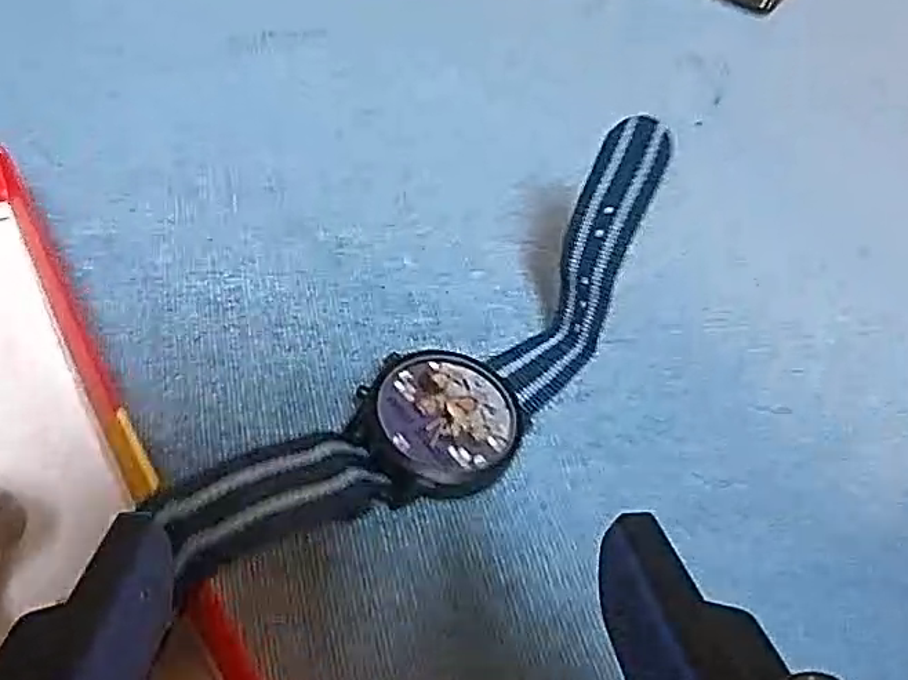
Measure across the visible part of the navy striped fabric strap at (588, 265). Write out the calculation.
True size ≈ 8.4 cm
Endpoints: (517, 399), (663, 126)
Size in the image = √((663 - 517)² + (399 - 126)²) = 310 px
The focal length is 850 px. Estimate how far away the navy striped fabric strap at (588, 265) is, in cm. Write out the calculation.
Depth = focal length · true size / size in the image = 850 · 8.4 / 310 = 23.0 cm
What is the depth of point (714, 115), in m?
0.335
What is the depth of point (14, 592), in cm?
16.9
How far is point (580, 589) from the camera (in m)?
0.189
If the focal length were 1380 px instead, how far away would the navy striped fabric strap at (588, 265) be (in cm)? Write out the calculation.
Depth = focal length · true size / size in the image = 1380 · 8.4 / 310 = 37.4 cm
